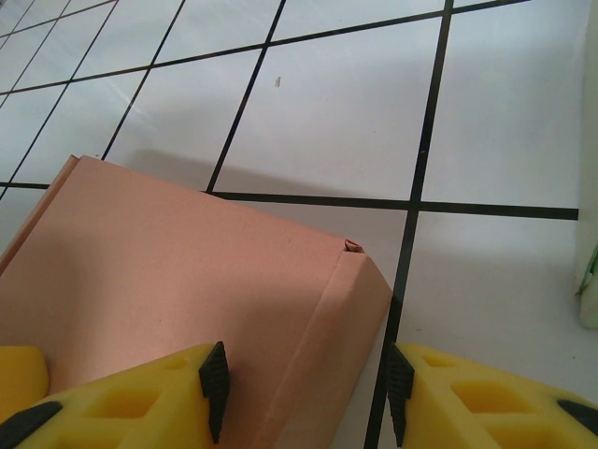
### The spot at pixel x=184, y=152 or the spot at pixel x=267, y=335: which one is farther away from the camera?
the spot at pixel x=184, y=152

### What distance is the spot at pixel x=266, y=96 from the camera at in cm? Round it. Write numbers in words.
twenty centimetres

### Compared with the spot at pixel x=82, y=390, is the spot at pixel x=281, y=311 farther from the camera? (yes/no)
yes

### Please tell me the depth of the spot at pixel x=282, y=77 as seen from the camera. In cm, please. Round it. Write numbers in words.
twenty centimetres

### What's the distance to the spot at pixel x=581, y=114 from the camera position in cm? Round it. Write numbers in words.
twelve centimetres

### Based on this photo, what's the distance between the spot at pixel x=267, y=335 and the spot at pixel x=282, y=77 in cm? Round it. Write numbers in words.
fifteen centimetres

